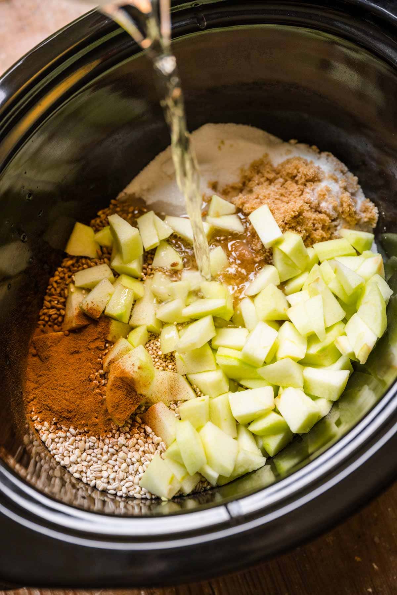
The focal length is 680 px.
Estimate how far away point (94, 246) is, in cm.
44.4
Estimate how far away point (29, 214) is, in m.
0.415
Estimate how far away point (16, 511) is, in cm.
33.4
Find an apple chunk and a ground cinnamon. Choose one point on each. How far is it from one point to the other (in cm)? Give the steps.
Apple chunk: pixel (219, 449), depth ~ 37.0 cm
Ground cinnamon: pixel (67, 378), depth ~ 39.9 cm
Gap across the image ~ 9.4 cm
Depth gap = 39.9 - 37.0 = 2.9 cm
Total distance = sqrt(gap across the image**2 + depth gap**2) = sqrt(9.4**2 + 2.9**2) = 9.8 cm
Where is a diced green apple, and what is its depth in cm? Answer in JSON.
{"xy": [374, 311], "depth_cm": 37.4}
